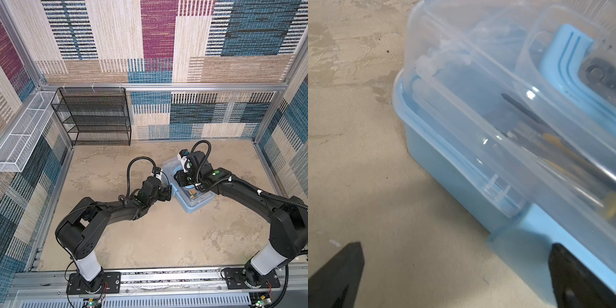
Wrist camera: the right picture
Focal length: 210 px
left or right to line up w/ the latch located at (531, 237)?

right

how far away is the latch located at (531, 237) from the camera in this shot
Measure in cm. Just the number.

10.5

